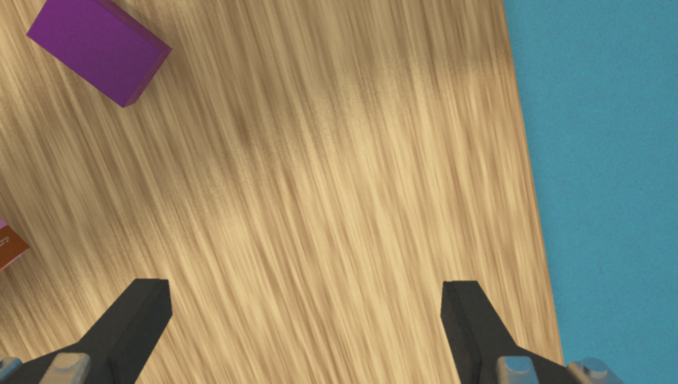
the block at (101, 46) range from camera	295mm.
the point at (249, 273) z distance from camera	361mm.
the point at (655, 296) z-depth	1078mm.
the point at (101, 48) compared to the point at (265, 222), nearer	The point at (101, 48).
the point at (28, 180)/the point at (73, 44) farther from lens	The point at (28, 180).
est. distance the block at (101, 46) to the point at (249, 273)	169mm.
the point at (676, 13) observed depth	906mm.
